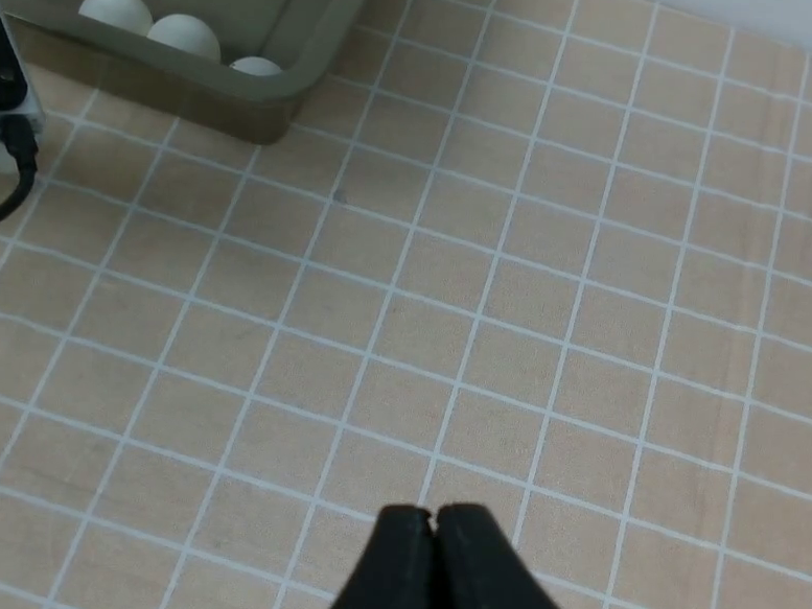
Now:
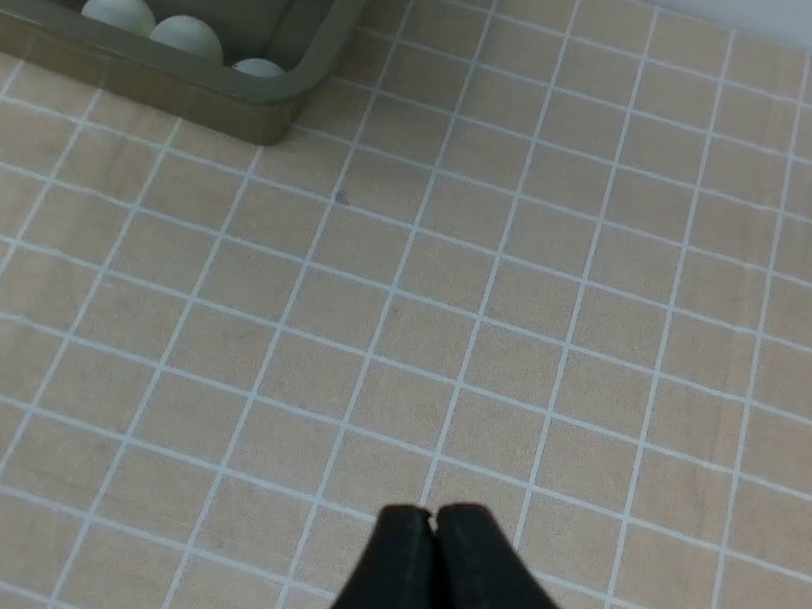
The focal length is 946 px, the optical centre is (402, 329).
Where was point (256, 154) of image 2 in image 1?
[254, 152]
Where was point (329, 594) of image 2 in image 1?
[328, 595]
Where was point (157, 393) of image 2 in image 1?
[154, 393]
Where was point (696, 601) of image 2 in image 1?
[695, 601]
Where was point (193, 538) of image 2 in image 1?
[191, 538]
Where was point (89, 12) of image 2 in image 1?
[86, 10]
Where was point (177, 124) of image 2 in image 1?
[174, 123]
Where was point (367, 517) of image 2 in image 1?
[365, 517]
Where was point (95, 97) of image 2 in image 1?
[92, 96]
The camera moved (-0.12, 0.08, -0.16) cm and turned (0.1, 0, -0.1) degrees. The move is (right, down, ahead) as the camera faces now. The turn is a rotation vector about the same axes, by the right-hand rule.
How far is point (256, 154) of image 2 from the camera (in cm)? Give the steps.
In image 1: (254, 152)
Lens distortion: small
Without the rotation = (254, 152) rotated by (-0.1, 0, 0.1) degrees = (254, 153)
Disparity in x = 254 − 256 = -2 px, too small to triangulate
Depth ≈ 52.3 cm
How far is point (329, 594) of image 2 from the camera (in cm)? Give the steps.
In image 1: (328, 595)
Lens distortion: small
Without the rotation = (328, 595) rotated by (-0.1, 0, 0.1) degrees = (327, 597)
Disparity in y = 597 − 594 = 3 px, too small to triangulate
Depth ≈ 43.5 cm
